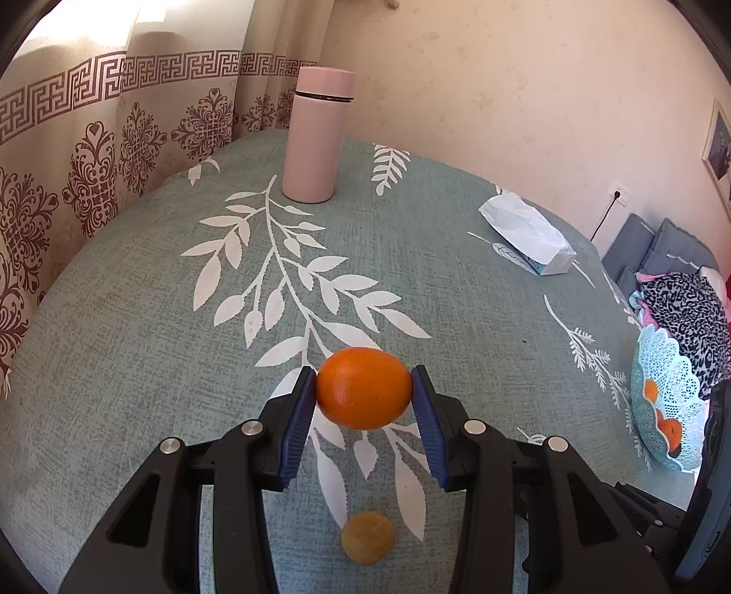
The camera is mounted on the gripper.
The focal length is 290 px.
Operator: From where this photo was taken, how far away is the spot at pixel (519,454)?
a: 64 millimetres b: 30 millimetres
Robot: a
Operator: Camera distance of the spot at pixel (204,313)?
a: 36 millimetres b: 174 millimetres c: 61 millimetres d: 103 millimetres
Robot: b
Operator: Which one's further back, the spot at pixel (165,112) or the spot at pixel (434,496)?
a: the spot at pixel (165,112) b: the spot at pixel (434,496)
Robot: a
